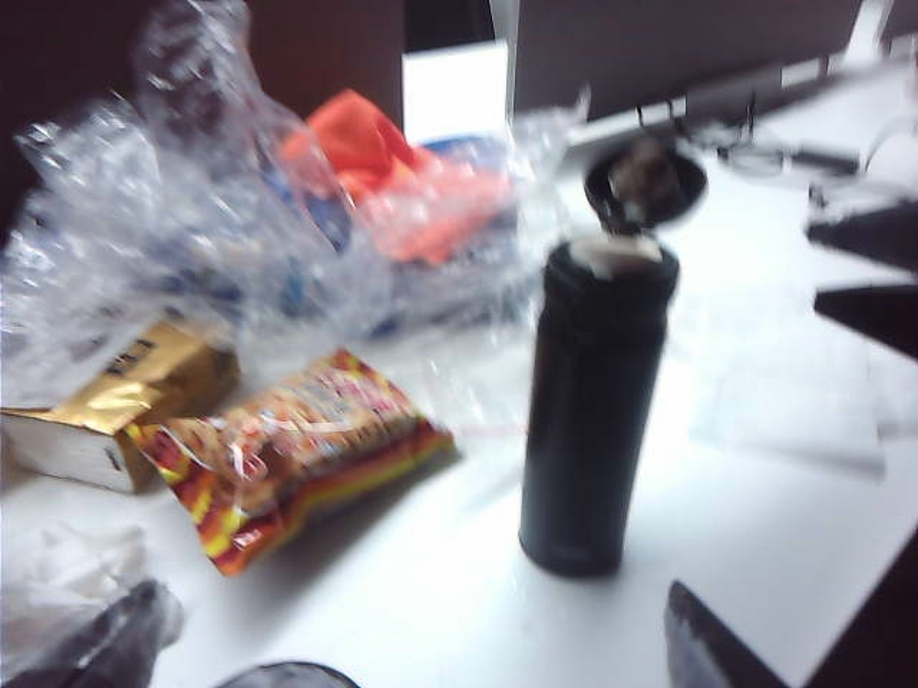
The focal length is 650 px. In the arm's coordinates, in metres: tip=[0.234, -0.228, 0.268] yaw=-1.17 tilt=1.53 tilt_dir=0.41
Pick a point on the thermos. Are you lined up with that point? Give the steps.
Thermos: at (595, 403)
Going straight down, the gripper lands: below the image
Error right in the image ≈ 0.061 m
Error up in the image ≈ 0.188 m
Image right, in the arm's axes = (cos(yaw), sin(yaw)) = (cos(-1.17), sin(-1.17)) = (0.390, -0.921)
Image up, in the arm's axes = (-sin(yaw), cos(yaw)) = (0.921, 0.390)
Move = error right * image right + error up * image up = 0.061 * (0.390, -0.921) + 0.188 * (0.921, 0.390) = (0.197, 0.017) m
Goal = tip + move = (0.234, -0.228) + (0.197, 0.017) = (0.431, -0.211) m
Distance to move = sqrt(0.197^2 + 0.017^2) = 0.198 m
Lined up (within 0.02 m)? 0.198 >= 0.02, so no
